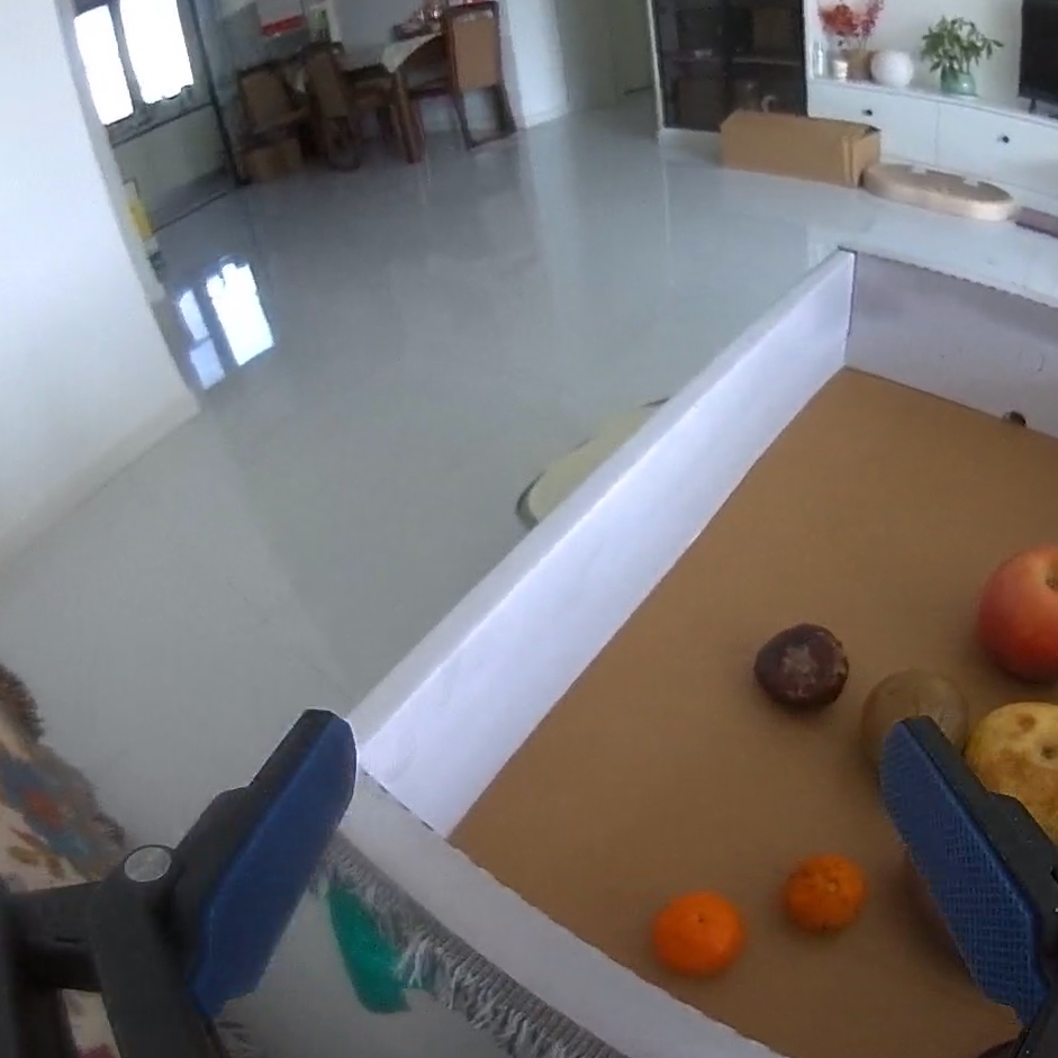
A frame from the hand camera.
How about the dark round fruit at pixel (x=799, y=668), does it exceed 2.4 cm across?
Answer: yes
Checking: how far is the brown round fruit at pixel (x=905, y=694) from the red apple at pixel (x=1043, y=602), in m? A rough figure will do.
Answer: about 0.08 m
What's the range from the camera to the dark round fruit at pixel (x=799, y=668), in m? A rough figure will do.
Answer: about 0.30 m
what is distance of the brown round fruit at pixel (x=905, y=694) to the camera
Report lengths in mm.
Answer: about 264 mm
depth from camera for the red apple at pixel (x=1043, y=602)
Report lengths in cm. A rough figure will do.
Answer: about 27 cm
